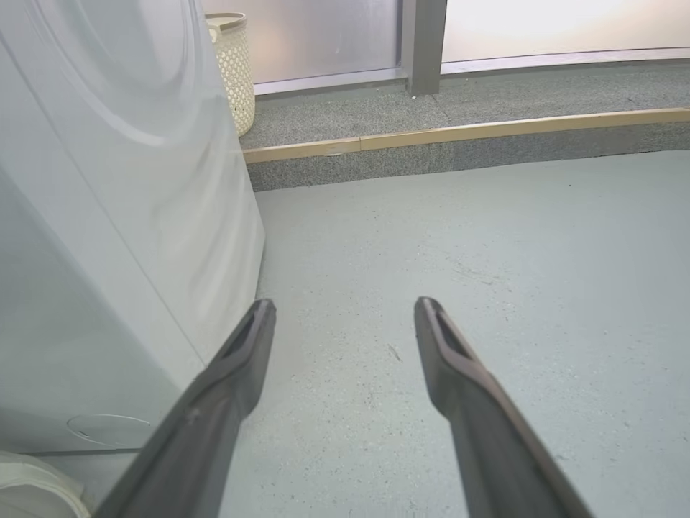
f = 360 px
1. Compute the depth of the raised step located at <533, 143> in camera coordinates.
950 mm.
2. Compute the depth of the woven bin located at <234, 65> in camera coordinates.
811 mm.
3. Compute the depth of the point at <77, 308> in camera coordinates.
259 mm.
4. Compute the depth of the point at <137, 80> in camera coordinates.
322 mm.
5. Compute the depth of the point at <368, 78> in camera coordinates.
1066 mm.
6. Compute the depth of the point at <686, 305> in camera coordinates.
613 mm.
